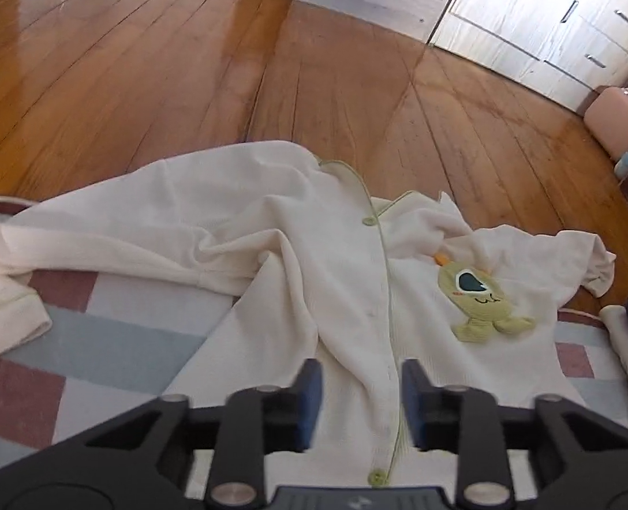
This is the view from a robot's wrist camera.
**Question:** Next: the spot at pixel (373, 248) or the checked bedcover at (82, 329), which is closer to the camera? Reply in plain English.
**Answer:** The checked bedcover at (82, 329) is closer.

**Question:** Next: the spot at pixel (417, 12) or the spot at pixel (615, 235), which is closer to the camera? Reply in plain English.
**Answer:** The spot at pixel (615, 235) is closer.

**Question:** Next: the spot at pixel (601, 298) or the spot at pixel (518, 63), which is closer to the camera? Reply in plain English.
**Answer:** The spot at pixel (601, 298) is closer.

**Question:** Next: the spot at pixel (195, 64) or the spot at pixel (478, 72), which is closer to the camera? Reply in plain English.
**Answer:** The spot at pixel (195, 64) is closer.

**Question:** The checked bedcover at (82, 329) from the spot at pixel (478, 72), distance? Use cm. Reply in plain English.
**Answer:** Somewhere around 128.8 cm.

